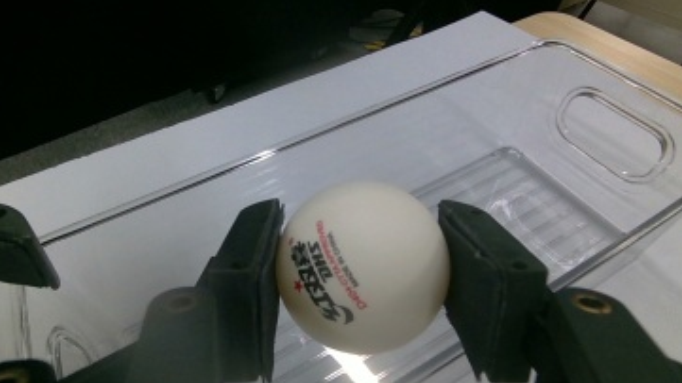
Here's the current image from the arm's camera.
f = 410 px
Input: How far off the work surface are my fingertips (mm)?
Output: I'd estimate 92 mm.
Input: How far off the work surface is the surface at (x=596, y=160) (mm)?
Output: Its height is 25 mm.
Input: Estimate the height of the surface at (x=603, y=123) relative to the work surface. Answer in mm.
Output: Its height is 30 mm.
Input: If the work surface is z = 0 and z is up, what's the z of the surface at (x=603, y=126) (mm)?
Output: It's 29 mm up.
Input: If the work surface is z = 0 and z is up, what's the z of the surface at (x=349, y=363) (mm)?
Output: It's 0 mm up.
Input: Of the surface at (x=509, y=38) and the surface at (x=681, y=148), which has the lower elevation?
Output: The surface at (x=509, y=38) is lower.
